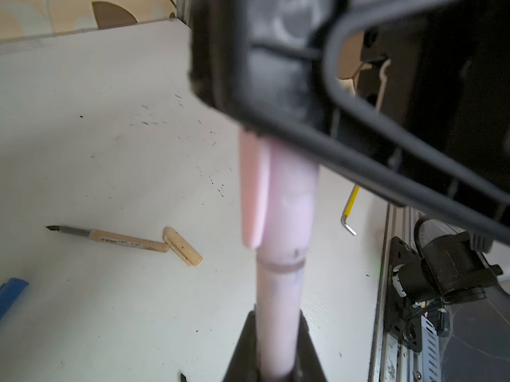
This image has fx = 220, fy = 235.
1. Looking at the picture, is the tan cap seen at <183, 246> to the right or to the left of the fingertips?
Left
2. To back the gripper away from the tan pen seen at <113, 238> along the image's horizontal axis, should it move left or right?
Right
